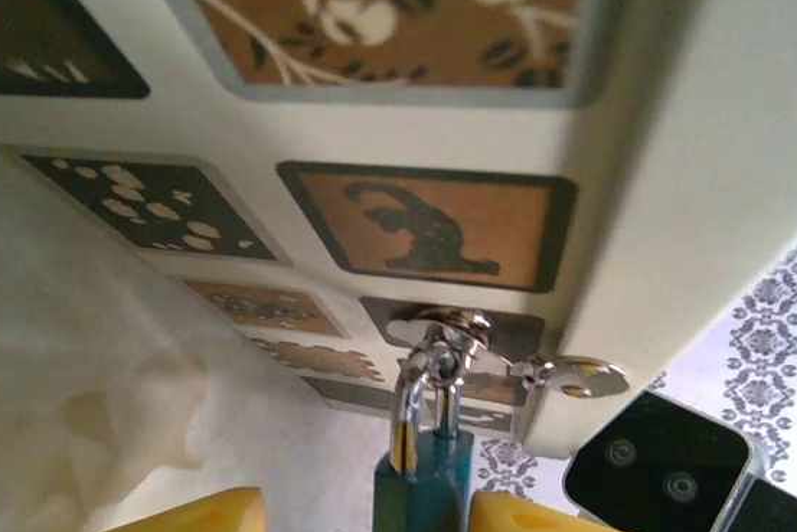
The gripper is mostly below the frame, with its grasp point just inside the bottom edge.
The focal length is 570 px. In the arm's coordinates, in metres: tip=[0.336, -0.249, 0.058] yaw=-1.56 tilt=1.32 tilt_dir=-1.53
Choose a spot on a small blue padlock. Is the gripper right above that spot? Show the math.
Small blue padlock: pixel (423, 516)
Where the gripper would land: (142, 473)
Error right in the image ≈ -0.004 m
Error up in the image ≈ 0.007 m, ignoring height (the point only appears below the landing spot because of the viewpoint)
Image right, in the arm's axes = (cos(yaw), sin(yaw)) = (cos(-1.56), sin(-1.56)) = (0.011, -1.000)
Image up, in the arm's axes = (-sin(yaw), cos(yaw)) = (1.000, 0.011)
Move = error right · image right + error up · image up = -0.004 · (0.011, -1.000) + 0.007 · (1.000, 0.011) = (0.007, 0.004) m
Target = tip + move = (0.336, -0.249) + (0.007, 0.004) = (0.343, -0.245) m
Length of the move = √(0.007² + 0.004²) = 0.008 m
Lined up (within 0.02 m)? 0.008 < 0.02, so yes
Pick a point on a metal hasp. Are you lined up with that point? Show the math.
Metal hasp: pixel (574, 377)
Where the gripper would land: (142, 473)
Error right in the image ≈ 0.015 m
Error up in the image ≈ 0.024 m
Image right, in the arm's axes = (cos(yaw), sin(yaw)) = (cos(-1.56), sin(-1.56)) = (0.011, -1.000)
Image up, in the arm's axes = (-sin(yaw), cos(yaw)) = (1.000, 0.011)
Move = error right · image right + error up · image up = 0.015 · (0.011, -1.000) + 0.024 · (1.000, 0.011) = (0.024, -0.015) m
Target = tip + move = (0.336, -0.249) + (0.024, -0.015) = (0.360, -0.264) m
Length of the move = √(0.024² + (-0.015)²) = 0.028 m
Lined up (within 0.02 m)? 0.028 ≥ 0.02, so no
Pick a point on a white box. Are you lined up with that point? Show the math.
White box: pixel (689, 178)
Where the gripper would land: (142, 473)
Error right in the image ≈ -0.021 m, ignoring height (the point only appears right of the landing spot because of the viewpoint)
Error up in the image ≈ 0.062 m
Image right, in the arm's axes = (cos(yaw), sin(yaw)) = (cos(-1.56), sin(-1.56)) = (0.011, -1.000)
Image up, in the arm's axes = (-sin(yaw), cos(yaw)) = (1.000, 0.011)
Move = error right · image right + error up · image up = -0.021 · (0.011, -1.000) + 0.062 · (1.000, 0.011) = (0.062, 0.022) m
Target = tip + move = (0.336, -0.249) + (0.062, 0.022) = (0.398, -0.227) m
Length of the move = √(0.062² + 0.022²) = 0.066 m
Lined up (within 0.02 m)? 0.066 ≥ 0.02, so no
